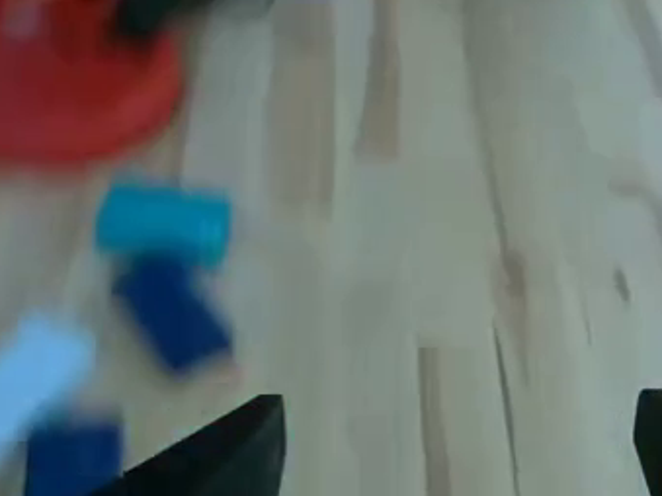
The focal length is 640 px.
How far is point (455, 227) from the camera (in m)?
0.381
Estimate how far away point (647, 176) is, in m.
0.432
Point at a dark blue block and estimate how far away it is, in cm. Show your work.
Pixel: (178, 323)
Opposite edges: (143, 332), (198, 295)
Apparent size = √((198 − 143)² + (332 − 295)²) = 66 px
Real size ≈ 3.0 cm
Depth = focal length × real size ÷ apparent size = 640 × 3.0 ÷ 66 = 29.1 cm
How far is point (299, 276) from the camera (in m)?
0.345
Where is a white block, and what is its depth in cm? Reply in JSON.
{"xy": [26, 379], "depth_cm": 27.6}
